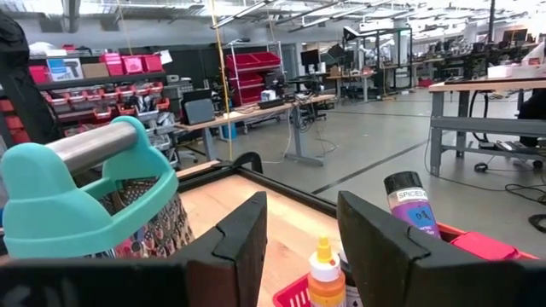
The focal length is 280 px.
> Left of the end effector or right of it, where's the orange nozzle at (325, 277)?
right
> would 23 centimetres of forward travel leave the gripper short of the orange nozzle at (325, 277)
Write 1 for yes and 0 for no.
0
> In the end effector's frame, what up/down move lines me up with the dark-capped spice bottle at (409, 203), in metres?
down: 0.117
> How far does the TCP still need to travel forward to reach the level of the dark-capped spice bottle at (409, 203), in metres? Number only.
0.195
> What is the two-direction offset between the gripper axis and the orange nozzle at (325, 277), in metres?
right: 0.034, then down: 0.130
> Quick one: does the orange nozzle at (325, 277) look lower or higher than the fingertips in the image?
lower
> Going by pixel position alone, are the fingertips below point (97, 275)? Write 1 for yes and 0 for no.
0
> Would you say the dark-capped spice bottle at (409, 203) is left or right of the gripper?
right
